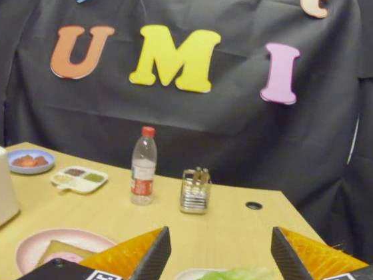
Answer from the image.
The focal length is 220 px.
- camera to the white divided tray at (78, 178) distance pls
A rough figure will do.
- 58 cm
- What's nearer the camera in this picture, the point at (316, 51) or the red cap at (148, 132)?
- The red cap at (148, 132)
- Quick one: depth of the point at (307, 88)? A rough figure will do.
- 82 cm
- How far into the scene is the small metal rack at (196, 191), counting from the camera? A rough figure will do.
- 54 cm
